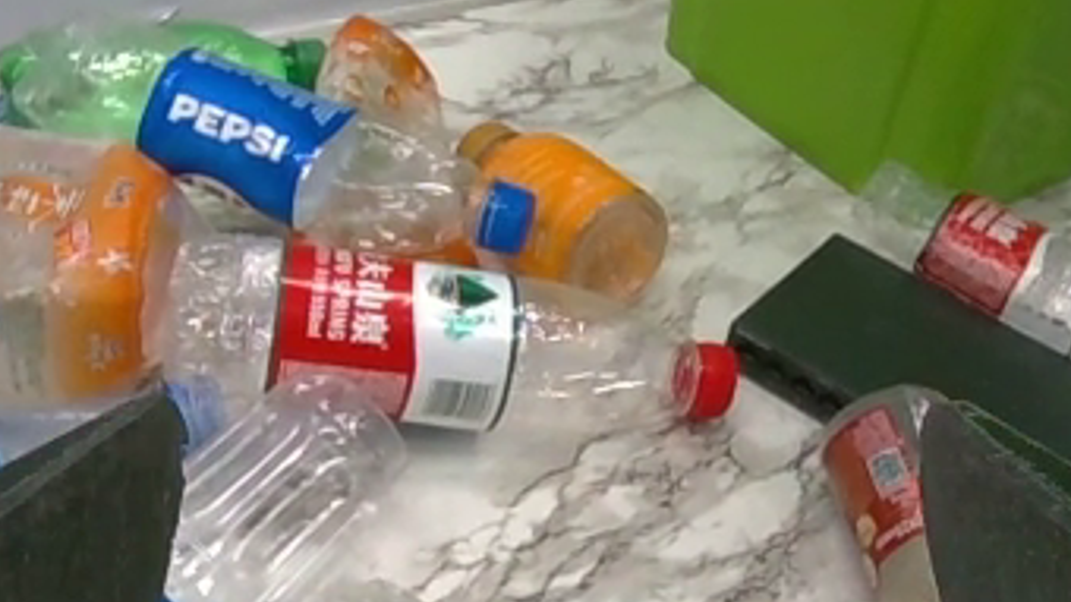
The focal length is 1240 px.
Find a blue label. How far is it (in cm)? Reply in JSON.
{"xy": [222, 124], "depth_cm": 52.0}
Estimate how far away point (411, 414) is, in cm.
47.8
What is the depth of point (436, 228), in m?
0.533
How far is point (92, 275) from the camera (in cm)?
46.4
